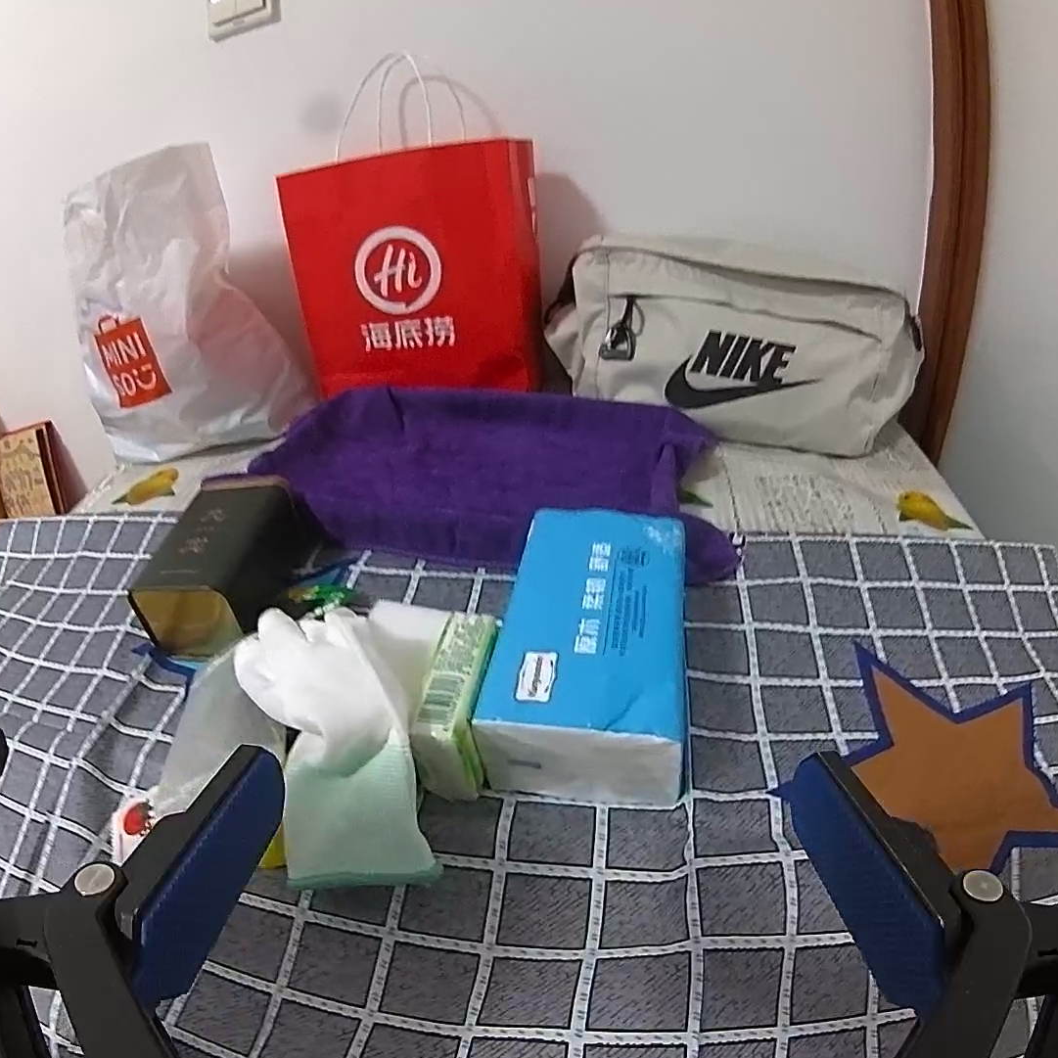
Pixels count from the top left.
Q: Dragging both straight at the camera, does the grey Nike pouch reach it after the blue tissue pack?
A: yes
Q: Suppose someone pokes the green cuff so it slides left in the picture; does it go toward the centre or away from the centre of the frame?
A: away from the centre
